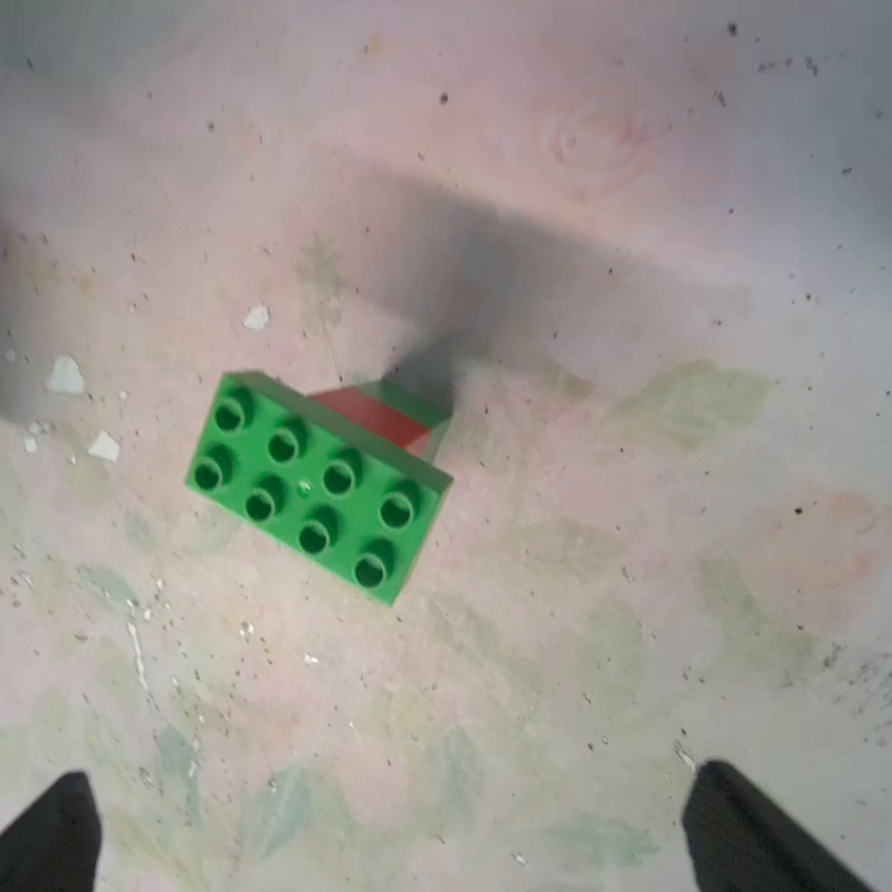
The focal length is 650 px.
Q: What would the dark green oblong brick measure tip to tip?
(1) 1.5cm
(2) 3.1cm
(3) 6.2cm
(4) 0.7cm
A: (3)
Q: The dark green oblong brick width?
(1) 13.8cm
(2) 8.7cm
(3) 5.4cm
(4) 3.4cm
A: (4)
